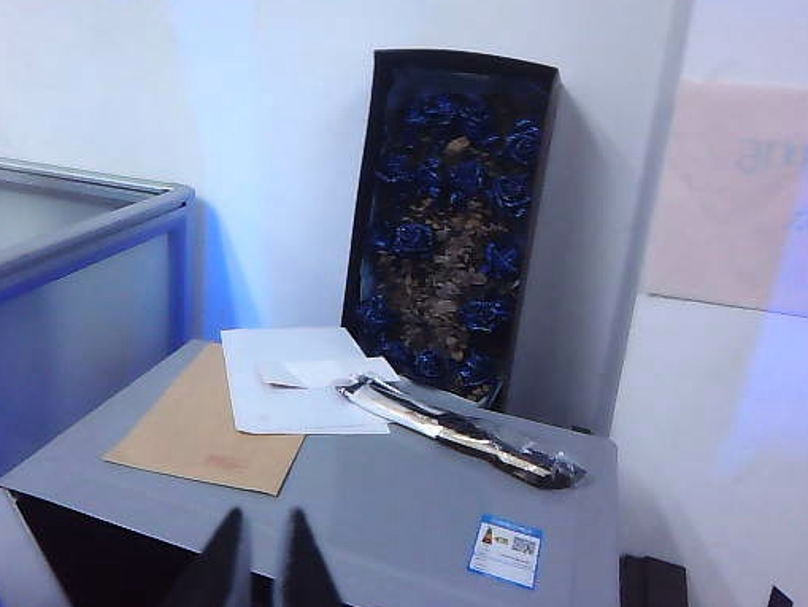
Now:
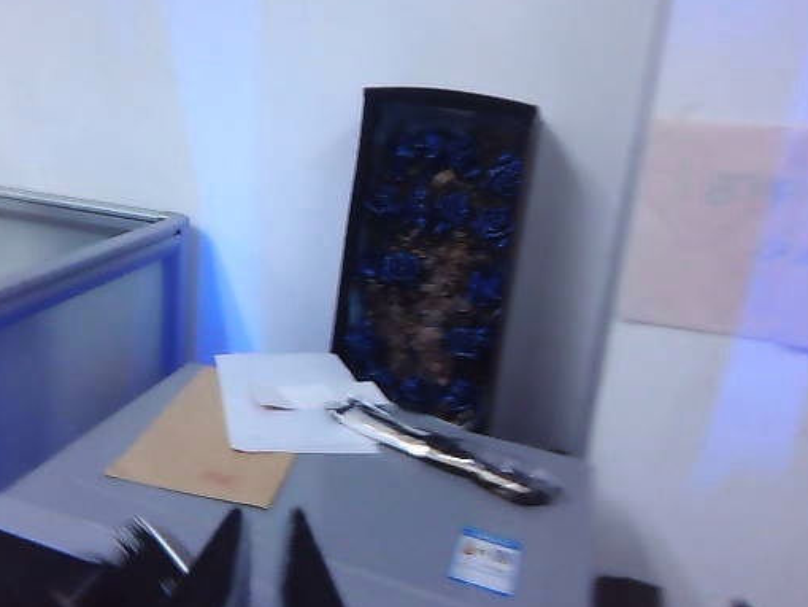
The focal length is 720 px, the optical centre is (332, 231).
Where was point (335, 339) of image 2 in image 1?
[346, 312]
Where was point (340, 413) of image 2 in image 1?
[350, 392]
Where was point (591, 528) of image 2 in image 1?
[615, 513]
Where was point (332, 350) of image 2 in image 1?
[342, 324]
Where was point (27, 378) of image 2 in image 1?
[29, 356]
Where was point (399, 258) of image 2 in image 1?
[411, 229]
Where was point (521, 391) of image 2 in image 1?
[537, 366]
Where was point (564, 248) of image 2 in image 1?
[583, 218]
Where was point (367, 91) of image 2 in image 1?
[377, 54]
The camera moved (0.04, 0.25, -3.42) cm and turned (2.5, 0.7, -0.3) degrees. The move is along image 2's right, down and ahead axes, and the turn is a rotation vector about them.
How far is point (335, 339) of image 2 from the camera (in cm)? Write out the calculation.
Same point in image 1: (346, 312)
Lens distortion: small
Corrected for the turn = (346, 312) rotated by (-2.5, -0.7, 0.3) degrees = (337, 344)
Shift in y = 344 - 339 = 5 px, too small to triangulate
Estimated depth ≈ 92.5 cm
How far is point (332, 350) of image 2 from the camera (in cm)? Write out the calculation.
Same point in image 1: (342, 324)
Lens distortion: small
Corrected for the turn = (342, 324) rotated by (-2.5, -0.7, 0.3) degrees = (333, 356)
Shift in y = 356 - 350 = 6 px, too small to triangulate
Estimated depth ≈ 92.5 cm
